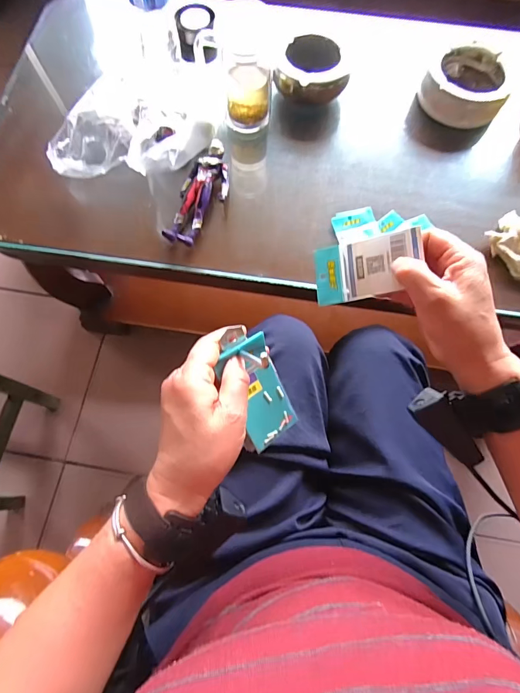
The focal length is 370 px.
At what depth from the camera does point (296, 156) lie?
604 mm

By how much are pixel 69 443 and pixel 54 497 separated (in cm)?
12.1

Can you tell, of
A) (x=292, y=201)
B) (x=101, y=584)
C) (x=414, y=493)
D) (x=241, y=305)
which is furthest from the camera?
(x=241, y=305)

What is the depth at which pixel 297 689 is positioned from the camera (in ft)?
0.671

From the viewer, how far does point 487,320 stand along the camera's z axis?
293 millimetres

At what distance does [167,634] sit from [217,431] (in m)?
0.229

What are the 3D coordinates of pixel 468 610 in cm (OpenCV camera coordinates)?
(20.4, 25.8, 36.6)

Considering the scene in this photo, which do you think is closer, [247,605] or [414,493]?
[247,605]

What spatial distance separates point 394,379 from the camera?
50.0cm

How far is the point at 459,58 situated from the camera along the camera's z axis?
0.638 m

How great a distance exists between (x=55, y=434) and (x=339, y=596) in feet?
2.680

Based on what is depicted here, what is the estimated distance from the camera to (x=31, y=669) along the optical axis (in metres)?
0.242

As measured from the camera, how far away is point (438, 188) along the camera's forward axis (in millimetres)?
586

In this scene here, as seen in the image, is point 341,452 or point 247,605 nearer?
point 247,605

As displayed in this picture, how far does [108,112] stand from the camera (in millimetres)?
579

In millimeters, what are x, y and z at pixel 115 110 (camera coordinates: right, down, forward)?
(-223, -364, 578)

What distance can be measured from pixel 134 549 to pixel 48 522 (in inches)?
29.64

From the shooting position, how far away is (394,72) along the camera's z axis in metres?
0.649

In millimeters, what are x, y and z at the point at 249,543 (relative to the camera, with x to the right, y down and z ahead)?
(-11, 208, 395)

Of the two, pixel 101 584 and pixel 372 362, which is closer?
pixel 101 584

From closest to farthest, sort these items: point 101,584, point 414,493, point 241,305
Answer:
point 101,584 → point 414,493 → point 241,305

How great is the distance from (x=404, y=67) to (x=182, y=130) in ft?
1.335

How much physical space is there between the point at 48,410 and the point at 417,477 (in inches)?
32.85
